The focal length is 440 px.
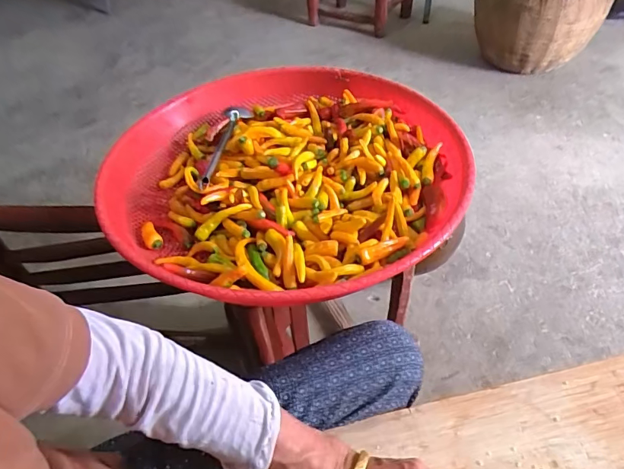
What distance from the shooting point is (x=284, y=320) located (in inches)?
23.68

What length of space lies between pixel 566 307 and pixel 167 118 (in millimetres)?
845

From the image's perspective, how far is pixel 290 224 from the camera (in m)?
0.52

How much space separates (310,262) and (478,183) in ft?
2.66

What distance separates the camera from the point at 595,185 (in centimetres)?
112.3

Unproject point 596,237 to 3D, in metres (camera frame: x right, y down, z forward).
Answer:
(0.656, 0.006, 1.012)

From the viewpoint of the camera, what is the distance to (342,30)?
1932 millimetres

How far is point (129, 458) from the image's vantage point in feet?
1.40

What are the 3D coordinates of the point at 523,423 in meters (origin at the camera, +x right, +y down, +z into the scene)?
(0.219, 0.196, 0.453)

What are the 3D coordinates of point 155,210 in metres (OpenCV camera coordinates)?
(-0.212, -0.032, 0.593)

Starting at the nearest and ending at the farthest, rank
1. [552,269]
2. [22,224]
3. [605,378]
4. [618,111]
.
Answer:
[605,378] → [22,224] → [552,269] → [618,111]

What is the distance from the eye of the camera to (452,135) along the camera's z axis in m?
0.58

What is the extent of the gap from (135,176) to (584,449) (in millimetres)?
627

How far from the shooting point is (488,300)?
0.92 m

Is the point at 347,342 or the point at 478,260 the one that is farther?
the point at 478,260

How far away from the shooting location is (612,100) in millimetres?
1372

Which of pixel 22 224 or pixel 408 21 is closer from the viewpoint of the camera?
pixel 22 224

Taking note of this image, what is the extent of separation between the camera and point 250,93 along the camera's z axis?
755 millimetres

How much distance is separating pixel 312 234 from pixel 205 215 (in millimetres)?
137

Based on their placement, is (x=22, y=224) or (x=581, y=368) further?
(x=22, y=224)

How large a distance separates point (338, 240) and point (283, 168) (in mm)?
132

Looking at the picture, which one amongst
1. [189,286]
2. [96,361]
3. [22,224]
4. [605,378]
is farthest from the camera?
[22,224]

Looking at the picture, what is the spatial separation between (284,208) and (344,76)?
30.4 centimetres
